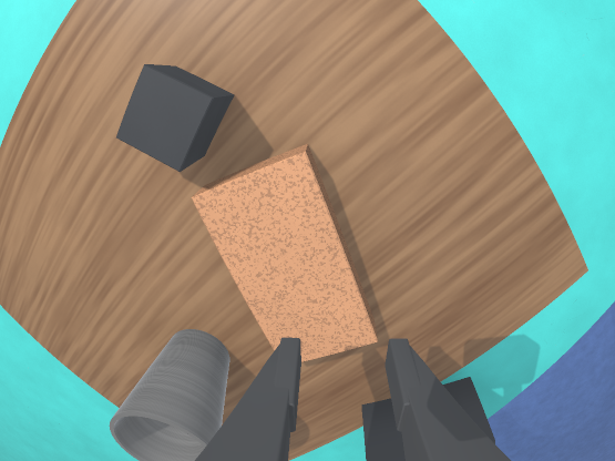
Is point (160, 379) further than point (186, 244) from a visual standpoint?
No

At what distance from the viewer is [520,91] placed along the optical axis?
167 millimetres

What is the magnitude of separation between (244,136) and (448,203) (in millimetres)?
121

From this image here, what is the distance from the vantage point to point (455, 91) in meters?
0.169

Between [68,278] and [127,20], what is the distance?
7.45 inches

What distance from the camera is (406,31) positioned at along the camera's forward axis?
6.27 inches

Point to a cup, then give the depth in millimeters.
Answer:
(176, 401), 171 millimeters

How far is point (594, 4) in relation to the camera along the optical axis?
13.8cm

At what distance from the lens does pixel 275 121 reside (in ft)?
0.597

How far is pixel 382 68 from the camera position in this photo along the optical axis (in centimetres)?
16.8

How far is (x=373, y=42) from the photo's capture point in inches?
6.41

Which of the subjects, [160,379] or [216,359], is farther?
[216,359]

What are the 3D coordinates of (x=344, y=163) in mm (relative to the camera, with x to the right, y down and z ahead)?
(20, -36, 189)

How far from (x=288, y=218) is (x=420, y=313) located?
11.5 centimetres

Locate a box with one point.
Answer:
(288, 254)

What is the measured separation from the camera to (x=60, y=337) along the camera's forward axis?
0.257 metres

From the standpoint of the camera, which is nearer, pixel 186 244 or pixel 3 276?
pixel 186 244

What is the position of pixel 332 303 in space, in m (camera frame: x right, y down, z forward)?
(0.014, 0.040, 0.195)

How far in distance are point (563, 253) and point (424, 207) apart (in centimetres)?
11.4

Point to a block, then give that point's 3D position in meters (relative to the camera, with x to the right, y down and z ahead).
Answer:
(173, 115), at (-0.060, -0.051, 0.146)
